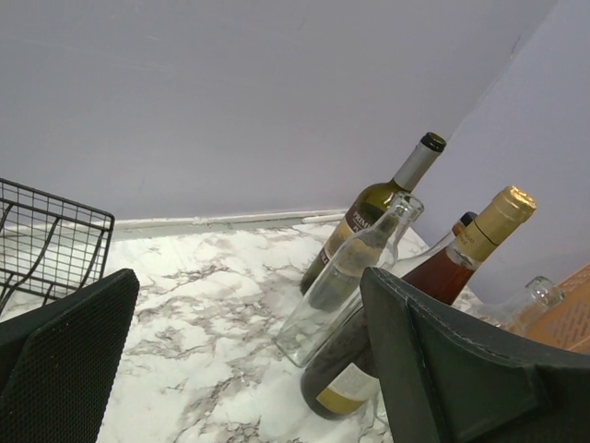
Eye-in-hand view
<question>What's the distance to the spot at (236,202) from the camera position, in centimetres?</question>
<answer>66.9 cm</answer>
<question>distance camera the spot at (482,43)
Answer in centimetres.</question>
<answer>72.2 cm</answer>
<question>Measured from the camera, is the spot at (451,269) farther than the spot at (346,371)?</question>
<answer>no</answer>
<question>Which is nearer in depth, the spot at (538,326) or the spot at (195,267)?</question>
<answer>the spot at (195,267)</answer>
